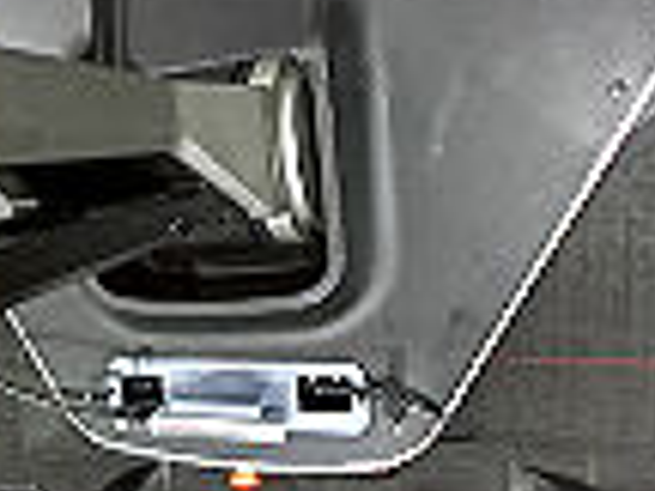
- How far off is the surface at (288, 233) from whoever took this picture (cm)? Roughly is fine.
- 34 cm
- Farther one, the surface at (288, 100) or the surface at (191, 445)?
- the surface at (191, 445)
- How far is the surface at (512, 9) from where the picture was taken (cm)? Roughly is fine.
- 36 cm
- How far into the scene is the surface at (397, 21), counting from the camera (cm)? Roughly is fine.
- 38 cm
- If I'm looking through this camera, how far away is the surface at (342, 154) (cm)? Roughly is fine.
- 39 cm
- depth from camera for the surface at (560, 160)
I need it in cm. Roughly is fine.
- 36 cm
